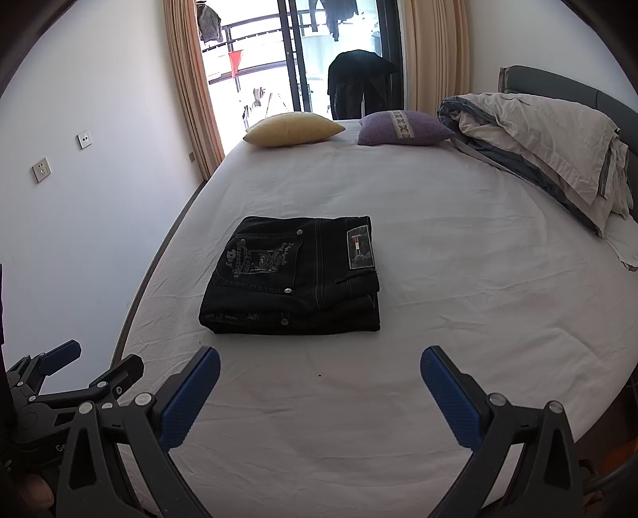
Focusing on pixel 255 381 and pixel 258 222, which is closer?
pixel 255 381

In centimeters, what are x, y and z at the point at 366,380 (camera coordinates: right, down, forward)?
(5.7, 12.7, 27.0)

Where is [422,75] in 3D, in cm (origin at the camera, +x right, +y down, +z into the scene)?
(101.0, -193.6, 162.7)

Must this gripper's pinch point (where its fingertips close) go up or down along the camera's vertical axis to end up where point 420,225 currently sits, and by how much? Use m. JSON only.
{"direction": "up", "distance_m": 0.138}

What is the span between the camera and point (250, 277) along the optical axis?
13.74 inches

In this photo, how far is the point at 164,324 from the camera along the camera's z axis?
0.344 m

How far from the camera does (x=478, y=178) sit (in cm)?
65.9

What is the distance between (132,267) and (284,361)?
1577 millimetres

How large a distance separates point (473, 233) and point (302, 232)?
370 millimetres

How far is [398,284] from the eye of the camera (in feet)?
1.205

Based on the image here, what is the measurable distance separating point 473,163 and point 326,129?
636mm

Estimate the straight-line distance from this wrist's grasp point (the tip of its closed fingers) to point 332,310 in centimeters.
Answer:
17.3

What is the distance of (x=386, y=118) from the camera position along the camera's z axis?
0.879 m

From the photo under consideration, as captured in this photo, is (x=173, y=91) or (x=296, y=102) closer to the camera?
(x=173, y=91)

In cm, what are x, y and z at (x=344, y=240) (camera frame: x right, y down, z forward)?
(3.8, -5.2, 37.1)

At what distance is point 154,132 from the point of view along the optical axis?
4.421ft

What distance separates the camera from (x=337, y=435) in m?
0.226

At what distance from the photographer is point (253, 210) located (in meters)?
0.567

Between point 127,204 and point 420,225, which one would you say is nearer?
point 420,225

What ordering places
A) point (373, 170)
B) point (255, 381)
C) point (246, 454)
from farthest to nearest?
point (373, 170) → point (255, 381) → point (246, 454)

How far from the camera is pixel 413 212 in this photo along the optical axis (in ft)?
1.698

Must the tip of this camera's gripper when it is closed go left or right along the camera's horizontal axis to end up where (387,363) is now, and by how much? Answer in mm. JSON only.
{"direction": "right", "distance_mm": 84}

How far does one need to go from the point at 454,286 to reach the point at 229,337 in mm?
355

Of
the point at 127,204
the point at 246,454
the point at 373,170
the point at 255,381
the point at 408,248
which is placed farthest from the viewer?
the point at 127,204

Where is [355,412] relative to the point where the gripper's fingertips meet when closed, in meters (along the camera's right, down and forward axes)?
(0.040, 0.121, 0.114)

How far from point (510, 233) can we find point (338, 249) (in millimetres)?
446

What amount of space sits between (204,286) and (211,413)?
0.727 ft
